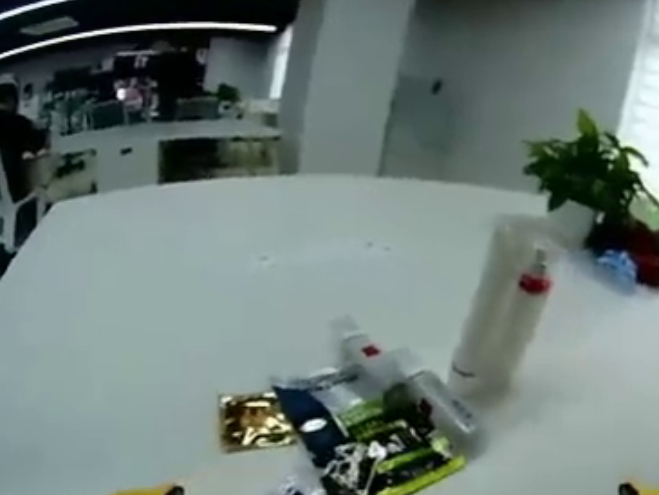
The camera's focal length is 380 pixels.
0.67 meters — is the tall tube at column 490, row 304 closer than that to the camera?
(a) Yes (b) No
(a) Yes
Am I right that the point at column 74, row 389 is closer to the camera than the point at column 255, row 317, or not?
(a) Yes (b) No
(a) Yes
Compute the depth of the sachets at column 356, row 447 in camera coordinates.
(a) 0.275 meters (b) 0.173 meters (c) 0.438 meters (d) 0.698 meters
(a) 0.275 meters
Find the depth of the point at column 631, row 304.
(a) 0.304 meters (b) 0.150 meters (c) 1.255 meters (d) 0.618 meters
(d) 0.618 meters
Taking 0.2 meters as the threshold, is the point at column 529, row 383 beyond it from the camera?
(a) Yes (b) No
(a) Yes
